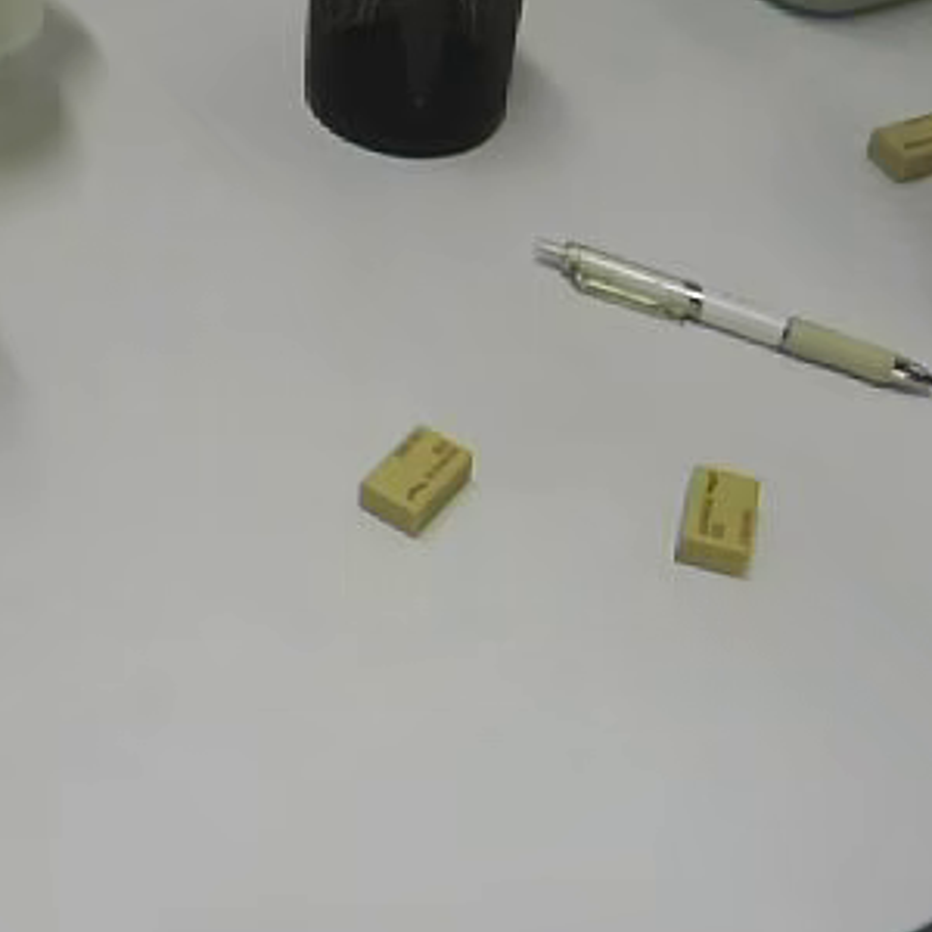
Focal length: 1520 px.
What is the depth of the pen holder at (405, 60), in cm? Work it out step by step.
Actual size ≈ 7.4 cm
Edge pixels: (309, 71), (511, 71)
Apparent size = 511 - 309 = 202 px
Distance = focal length · actual size / apparent size = 1520 · 7.4 / 202 = 55.7 cm
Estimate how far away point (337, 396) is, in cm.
48.8
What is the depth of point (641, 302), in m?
0.53
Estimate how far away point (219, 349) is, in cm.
49.4
